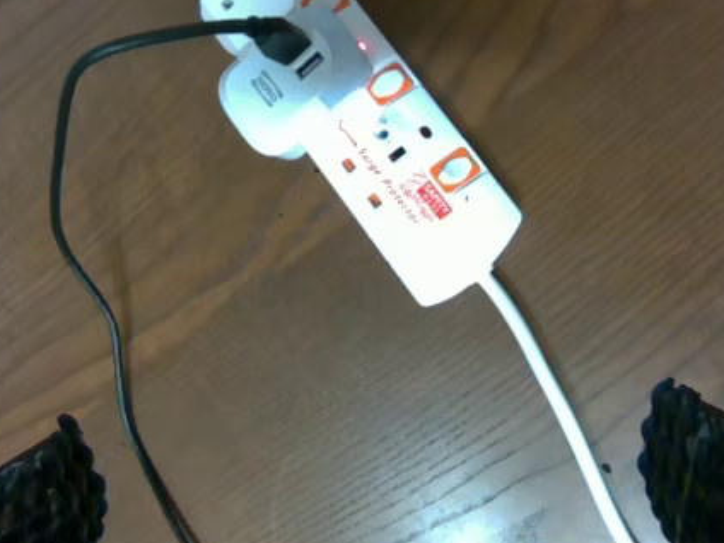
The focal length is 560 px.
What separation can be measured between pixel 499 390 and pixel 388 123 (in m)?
0.147

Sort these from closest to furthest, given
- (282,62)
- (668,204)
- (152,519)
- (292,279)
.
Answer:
(282,62) < (668,204) < (292,279) < (152,519)

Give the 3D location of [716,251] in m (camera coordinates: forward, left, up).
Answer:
(0.263, -0.168, 0.009)

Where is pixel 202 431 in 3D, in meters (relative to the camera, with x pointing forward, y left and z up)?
(0.327, 0.094, -0.094)

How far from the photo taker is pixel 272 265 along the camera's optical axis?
312 millimetres

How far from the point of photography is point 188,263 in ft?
1.063

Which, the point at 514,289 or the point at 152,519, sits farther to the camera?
the point at 152,519

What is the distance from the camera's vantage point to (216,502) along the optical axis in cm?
32.7

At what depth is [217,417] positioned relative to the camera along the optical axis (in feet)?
1.063

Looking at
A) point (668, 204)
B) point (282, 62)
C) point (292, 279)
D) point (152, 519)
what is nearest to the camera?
point (282, 62)

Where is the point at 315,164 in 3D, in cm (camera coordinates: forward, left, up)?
(30.4, 2.6, 5.9)

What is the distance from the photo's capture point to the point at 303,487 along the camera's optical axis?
0.314 metres

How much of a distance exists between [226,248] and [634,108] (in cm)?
22.6

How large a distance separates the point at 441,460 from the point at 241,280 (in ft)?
0.483

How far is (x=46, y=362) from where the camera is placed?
0.349 metres

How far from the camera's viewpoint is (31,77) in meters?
0.343

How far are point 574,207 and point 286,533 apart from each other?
239 mm

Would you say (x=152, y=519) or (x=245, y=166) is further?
(x=152, y=519)

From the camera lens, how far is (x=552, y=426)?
283 millimetres

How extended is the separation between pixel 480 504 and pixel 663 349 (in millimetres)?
121

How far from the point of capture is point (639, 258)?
0.271 meters

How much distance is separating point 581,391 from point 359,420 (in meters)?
0.116

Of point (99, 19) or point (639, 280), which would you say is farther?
point (99, 19)
